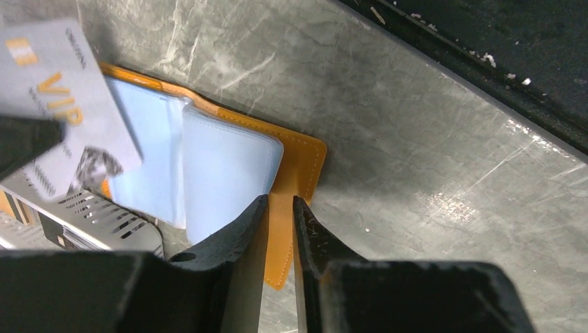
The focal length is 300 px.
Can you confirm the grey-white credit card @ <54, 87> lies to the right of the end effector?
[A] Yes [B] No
[B] No
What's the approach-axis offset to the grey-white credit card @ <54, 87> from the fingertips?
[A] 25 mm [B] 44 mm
[B] 44 mm
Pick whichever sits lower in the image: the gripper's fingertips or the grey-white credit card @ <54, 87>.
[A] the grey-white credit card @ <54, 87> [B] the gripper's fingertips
[B] the gripper's fingertips
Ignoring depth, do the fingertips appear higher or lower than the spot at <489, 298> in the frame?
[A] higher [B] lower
[A] higher
